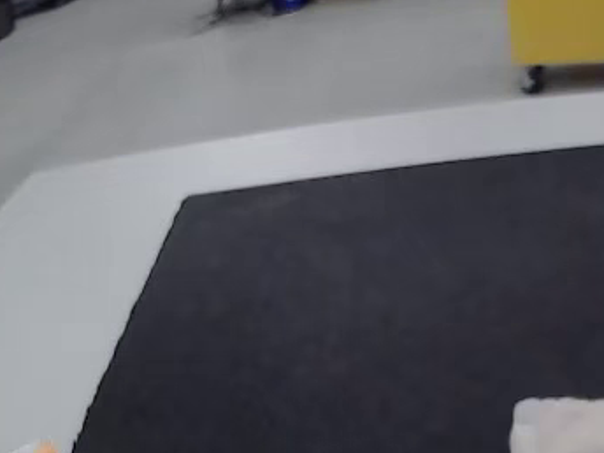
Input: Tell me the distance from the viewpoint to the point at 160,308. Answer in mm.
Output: Approx. 686 mm.
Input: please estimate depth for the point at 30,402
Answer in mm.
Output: Approx. 586 mm.
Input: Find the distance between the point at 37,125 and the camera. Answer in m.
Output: Approx. 4.669 m.
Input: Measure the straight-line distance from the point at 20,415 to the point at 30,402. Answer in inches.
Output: Approx. 0.5 in.
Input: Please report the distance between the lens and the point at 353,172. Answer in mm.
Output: Approx. 887 mm.
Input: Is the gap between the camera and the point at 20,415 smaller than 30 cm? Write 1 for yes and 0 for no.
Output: 0
